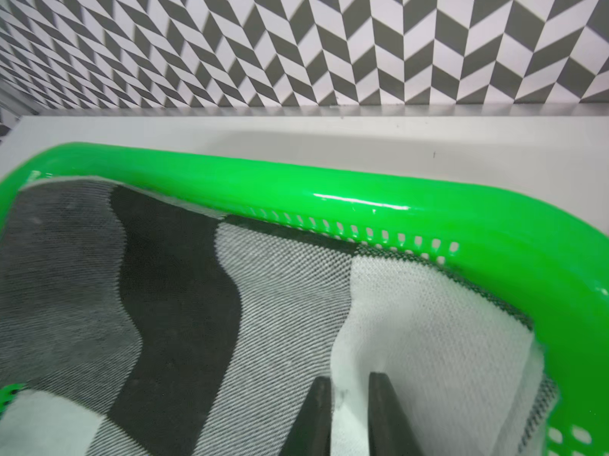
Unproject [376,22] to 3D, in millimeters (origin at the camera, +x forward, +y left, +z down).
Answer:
(197, -56, -148)

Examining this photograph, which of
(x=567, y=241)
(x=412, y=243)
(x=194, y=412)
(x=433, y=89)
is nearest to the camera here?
(x=567, y=241)

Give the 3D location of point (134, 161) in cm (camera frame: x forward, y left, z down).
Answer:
(15.7, 9.9, -3.6)

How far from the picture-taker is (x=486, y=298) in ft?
0.35

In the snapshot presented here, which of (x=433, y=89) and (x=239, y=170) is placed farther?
(x=433, y=89)

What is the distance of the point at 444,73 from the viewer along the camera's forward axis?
0.21 m

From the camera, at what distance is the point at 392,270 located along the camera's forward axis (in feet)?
0.39

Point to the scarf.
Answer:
(187, 295)

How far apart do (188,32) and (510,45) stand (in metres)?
0.28

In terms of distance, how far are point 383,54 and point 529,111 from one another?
13.5cm

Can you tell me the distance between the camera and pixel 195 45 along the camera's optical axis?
26.8 cm

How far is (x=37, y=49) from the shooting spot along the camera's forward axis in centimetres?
35.3

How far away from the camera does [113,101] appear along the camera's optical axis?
15.85 inches

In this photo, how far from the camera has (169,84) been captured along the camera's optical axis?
0.33 meters

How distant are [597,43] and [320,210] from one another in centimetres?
22.4

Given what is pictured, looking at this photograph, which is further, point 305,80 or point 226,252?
point 305,80

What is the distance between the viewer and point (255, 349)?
0.15 m

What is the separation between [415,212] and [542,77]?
0.634ft
